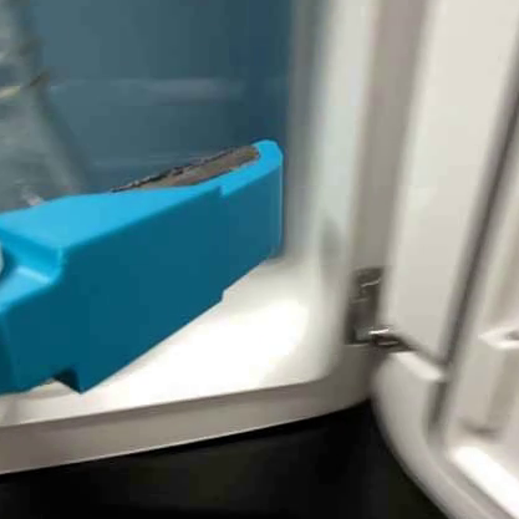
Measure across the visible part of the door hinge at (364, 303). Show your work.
Physical span ≈ 2.6 cm
Edge pixels: (355, 273), (378, 347)
Apparent span = √((378 - 355)² + (347 - 273)²) = 77 px
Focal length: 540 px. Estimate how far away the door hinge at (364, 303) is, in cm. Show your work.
Distance from the camera = focal length × physical span / apparent span = 540 × 2.6 / 77 = 18.2 cm
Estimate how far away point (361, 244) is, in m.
0.166
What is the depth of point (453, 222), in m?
0.137
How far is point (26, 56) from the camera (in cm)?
18.4
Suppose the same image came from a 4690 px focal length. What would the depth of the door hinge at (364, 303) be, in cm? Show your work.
Distance from the camera = focal length × physical span / apparent span = 4690 × 2.6 / 77 = 158.4 cm
